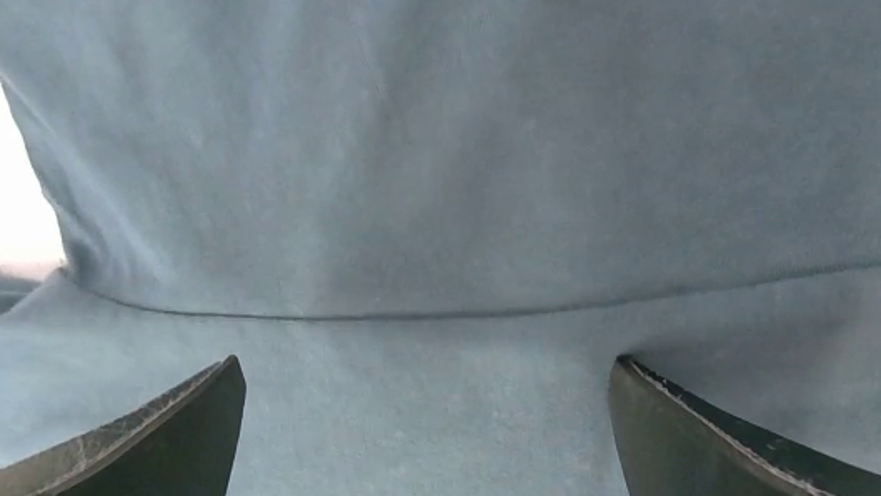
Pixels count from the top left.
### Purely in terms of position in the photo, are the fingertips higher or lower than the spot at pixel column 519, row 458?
higher

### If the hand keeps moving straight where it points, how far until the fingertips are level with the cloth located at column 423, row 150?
around 4.0 cm

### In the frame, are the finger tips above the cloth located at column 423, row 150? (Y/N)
N

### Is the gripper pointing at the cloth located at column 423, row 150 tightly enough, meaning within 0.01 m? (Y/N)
N

